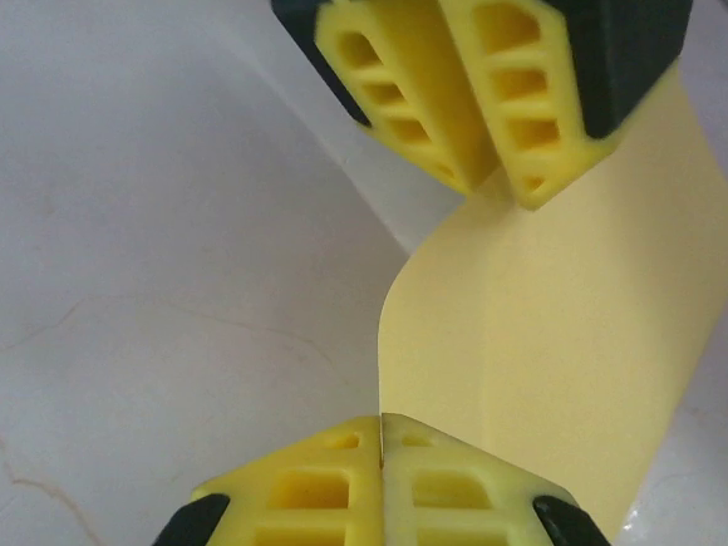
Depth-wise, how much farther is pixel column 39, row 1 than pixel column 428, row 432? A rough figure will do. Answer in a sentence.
It's 9 cm farther away.
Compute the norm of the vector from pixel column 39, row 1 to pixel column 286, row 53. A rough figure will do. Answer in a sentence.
The distance is about 8 cm.
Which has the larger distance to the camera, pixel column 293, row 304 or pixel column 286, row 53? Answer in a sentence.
Pixel column 286, row 53, it's more distant.
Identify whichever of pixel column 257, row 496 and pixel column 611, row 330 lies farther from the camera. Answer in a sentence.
Pixel column 611, row 330 sits farther back.
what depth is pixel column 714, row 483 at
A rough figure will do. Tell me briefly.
About 15 cm.
